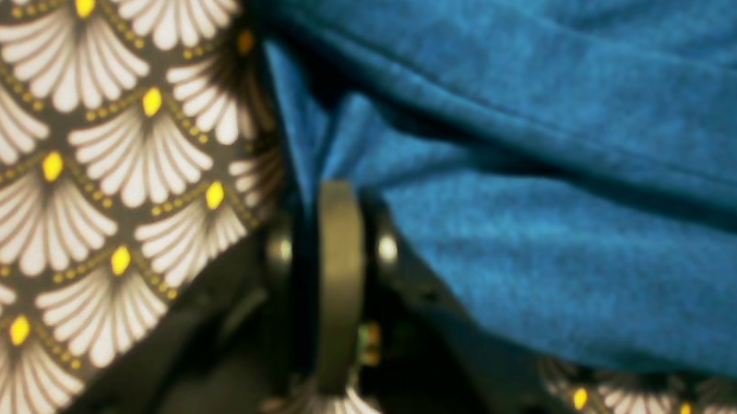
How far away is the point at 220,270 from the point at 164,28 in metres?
0.071

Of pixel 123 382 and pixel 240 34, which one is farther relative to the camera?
pixel 240 34

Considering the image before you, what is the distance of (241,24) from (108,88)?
0.122ft

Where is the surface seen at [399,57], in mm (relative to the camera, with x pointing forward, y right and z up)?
(121, 7, 34)

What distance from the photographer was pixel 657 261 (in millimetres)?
144

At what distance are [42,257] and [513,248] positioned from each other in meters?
0.116

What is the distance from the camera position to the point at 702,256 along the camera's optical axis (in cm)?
14.9

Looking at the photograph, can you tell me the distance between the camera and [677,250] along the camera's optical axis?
5.80 inches

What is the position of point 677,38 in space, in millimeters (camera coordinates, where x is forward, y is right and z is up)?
(157, 87, 47)

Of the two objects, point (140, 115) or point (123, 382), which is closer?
point (123, 382)

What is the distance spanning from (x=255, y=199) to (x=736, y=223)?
5.38 inches

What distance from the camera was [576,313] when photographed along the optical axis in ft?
0.441

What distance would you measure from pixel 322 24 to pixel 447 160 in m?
0.045

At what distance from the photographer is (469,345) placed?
75mm

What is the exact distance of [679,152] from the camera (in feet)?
0.480

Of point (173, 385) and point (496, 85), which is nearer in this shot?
point (173, 385)

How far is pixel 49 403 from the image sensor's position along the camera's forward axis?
0.361ft

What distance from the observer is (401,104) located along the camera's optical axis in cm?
12.5

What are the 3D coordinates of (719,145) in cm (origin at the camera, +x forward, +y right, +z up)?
(15.0, 9.6, 1.6)

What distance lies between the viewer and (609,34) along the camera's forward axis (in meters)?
0.150

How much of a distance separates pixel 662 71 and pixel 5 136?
0.553ft
